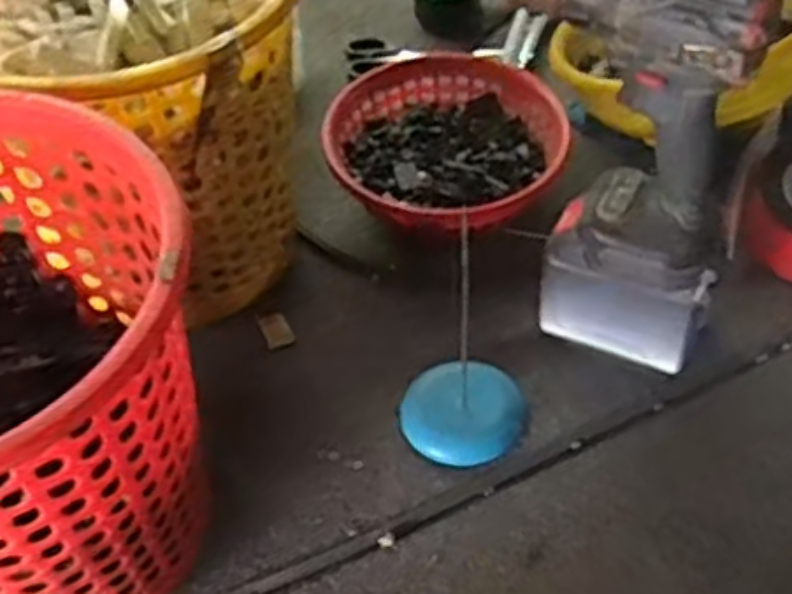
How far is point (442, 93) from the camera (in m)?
0.796
